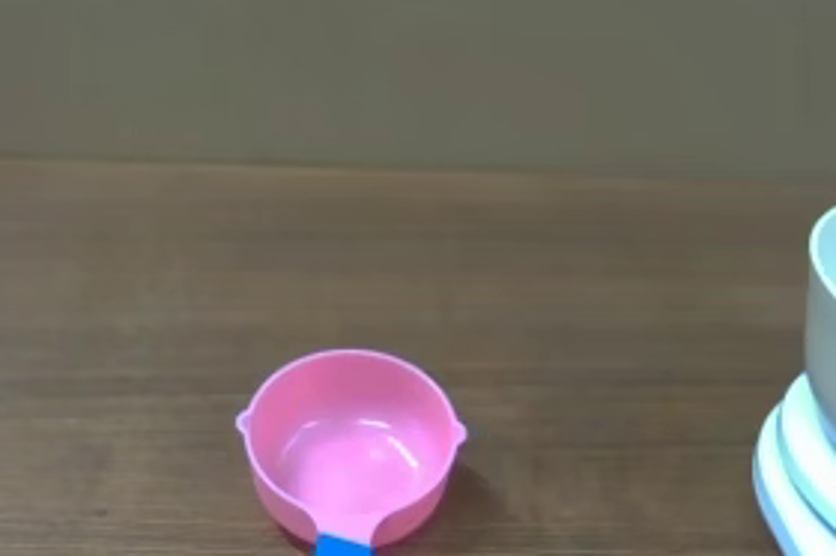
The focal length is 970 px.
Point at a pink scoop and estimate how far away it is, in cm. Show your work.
Position in the image: (350, 425)
Edges: (276, 372), (423, 520)
Apparent span = √((423 − 276)² + (520 − 372)²) = 209 px
True span ≈ 7.6 cm
Depth = focal length × true span ÷ apparent span = 970 × 7.6 ÷ 209 = 35.3 cm
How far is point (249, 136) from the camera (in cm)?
61.3
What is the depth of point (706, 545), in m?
0.346
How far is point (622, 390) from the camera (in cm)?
42.6
